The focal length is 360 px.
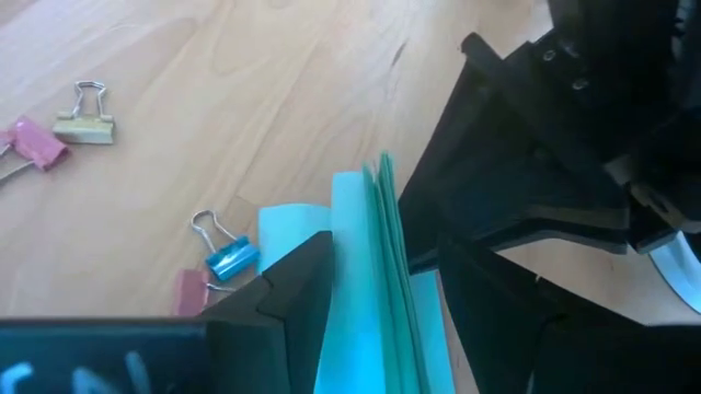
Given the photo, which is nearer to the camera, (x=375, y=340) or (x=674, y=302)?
(x=375, y=340)

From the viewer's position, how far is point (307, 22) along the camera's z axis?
185mm

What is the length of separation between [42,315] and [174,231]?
3.9 cm

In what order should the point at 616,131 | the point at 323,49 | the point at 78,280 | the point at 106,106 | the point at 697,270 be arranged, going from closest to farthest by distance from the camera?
the point at 616,131
the point at 78,280
the point at 106,106
the point at 323,49
the point at 697,270

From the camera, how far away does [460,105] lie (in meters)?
0.109

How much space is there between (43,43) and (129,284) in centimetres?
9.1

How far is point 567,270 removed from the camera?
194 mm

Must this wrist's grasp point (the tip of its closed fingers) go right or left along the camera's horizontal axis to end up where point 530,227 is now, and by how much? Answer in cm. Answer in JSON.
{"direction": "right", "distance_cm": 4.3}

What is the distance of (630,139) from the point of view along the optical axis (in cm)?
7.7

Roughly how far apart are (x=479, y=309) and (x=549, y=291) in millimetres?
17

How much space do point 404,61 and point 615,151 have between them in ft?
0.493

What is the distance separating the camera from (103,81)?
125 mm

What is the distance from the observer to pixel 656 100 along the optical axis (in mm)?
77

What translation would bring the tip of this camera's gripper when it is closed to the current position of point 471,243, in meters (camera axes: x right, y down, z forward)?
(0.023, -0.006, -0.012)

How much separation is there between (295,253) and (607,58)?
8.4 centimetres

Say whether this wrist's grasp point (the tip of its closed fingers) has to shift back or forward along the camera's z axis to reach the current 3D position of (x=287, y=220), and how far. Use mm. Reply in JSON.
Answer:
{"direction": "forward", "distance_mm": 20}

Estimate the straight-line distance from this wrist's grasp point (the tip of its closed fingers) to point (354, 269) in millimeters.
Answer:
15

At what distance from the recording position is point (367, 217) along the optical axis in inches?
4.95

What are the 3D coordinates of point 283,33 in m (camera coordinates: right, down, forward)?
(-0.032, -0.081, 0.174)

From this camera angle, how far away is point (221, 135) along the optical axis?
0.137m

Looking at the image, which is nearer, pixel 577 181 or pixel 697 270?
pixel 577 181

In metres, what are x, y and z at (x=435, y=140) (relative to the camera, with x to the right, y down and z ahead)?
(0.029, -0.019, 0.118)

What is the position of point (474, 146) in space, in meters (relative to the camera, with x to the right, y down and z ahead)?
(0.037, -0.015, 0.104)

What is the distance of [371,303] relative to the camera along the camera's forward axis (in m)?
0.116

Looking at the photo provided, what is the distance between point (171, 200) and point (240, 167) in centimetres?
2.7

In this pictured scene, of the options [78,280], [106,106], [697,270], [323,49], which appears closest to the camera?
[78,280]

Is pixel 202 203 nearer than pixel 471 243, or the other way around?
pixel 471 243
